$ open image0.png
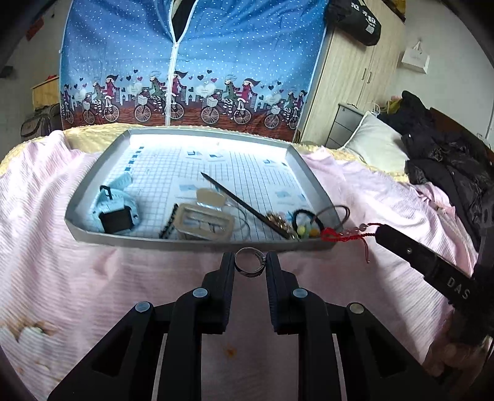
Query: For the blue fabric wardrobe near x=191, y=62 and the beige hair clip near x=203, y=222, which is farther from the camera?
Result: The blue fabric wardrobe.
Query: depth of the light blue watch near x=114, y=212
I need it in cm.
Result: 16.1 centimeters.
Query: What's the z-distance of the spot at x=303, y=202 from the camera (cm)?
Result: 30.3 centimeters.
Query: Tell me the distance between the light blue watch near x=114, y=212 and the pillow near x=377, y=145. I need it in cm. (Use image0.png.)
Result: 92.0 centimeters.
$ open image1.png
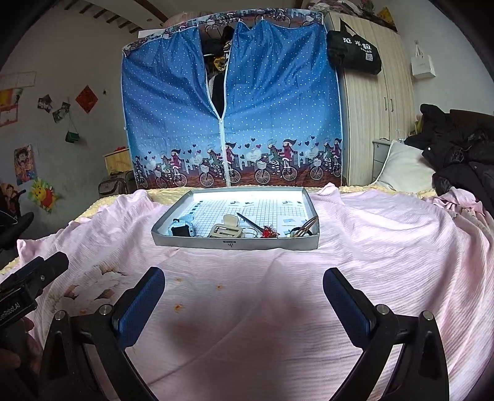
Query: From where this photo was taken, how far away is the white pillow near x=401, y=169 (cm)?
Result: 62.5 centimeters.
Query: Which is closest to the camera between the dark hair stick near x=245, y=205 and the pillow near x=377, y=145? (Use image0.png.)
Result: The dark hair stick.
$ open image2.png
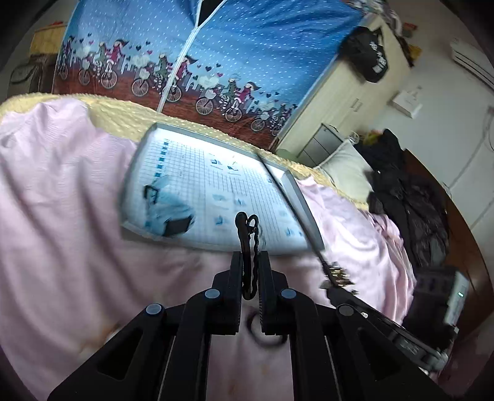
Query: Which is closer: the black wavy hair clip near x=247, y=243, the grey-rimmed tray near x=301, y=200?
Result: The black wavy hair clip.
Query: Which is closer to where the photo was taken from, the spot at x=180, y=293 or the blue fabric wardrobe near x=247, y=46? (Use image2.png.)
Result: The spot at x=180, y=293.
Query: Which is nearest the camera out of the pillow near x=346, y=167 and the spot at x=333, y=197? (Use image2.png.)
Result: The spot at x=333, y=197.
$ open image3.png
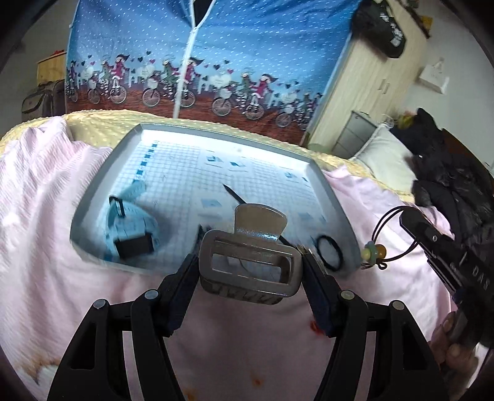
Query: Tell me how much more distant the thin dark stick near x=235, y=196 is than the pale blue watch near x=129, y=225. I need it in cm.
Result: 12.2 centimeters.
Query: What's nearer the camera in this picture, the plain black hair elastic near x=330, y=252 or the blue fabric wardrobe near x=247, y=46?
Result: The plain black hair elastic.
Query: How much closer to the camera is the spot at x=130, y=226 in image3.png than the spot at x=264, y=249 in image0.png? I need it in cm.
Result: 5.5 centimeters.
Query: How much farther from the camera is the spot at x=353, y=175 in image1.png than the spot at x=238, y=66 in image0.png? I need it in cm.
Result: 43.6 centimeters.
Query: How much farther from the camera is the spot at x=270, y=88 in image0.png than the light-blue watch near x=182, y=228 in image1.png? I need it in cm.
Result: 48.1 centimeters.
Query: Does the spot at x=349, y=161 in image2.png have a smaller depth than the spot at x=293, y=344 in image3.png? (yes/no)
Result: No.
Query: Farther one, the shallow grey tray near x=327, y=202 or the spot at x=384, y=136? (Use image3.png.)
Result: The spot at x=384, y=136.
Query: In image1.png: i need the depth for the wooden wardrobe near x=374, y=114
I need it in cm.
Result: 95.3 centimeters.
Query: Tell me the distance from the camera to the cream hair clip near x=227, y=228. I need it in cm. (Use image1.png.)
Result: 37.3 centimeters.
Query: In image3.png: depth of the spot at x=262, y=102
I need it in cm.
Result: 86.3 centimeters.
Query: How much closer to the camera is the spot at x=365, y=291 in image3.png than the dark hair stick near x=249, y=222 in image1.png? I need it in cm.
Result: 20.9 centimeters.
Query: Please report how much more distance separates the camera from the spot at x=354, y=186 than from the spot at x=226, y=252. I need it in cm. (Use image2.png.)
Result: 59.8 centimeters.
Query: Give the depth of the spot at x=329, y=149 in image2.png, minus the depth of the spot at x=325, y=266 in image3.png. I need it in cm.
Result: 95.0 centimeters.
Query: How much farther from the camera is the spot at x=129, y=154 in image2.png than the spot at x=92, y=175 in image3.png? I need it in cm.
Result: 6.8 centimeters.
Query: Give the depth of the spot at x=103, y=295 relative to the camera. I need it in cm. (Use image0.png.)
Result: 12.1 centimeters.
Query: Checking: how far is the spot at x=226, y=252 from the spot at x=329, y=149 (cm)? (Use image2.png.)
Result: 119.4 centimeters.
